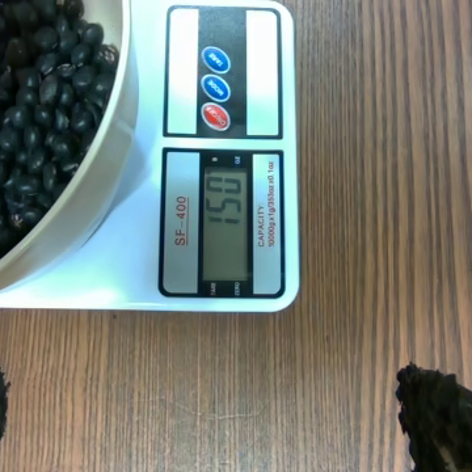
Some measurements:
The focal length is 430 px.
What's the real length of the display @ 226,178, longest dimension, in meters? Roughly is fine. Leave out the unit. 0.05
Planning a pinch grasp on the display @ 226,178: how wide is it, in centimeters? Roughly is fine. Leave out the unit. 2
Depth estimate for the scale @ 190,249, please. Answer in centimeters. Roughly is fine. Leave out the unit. 19
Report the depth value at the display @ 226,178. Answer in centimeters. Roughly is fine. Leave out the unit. 20
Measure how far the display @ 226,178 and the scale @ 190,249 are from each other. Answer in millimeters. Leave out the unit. 36
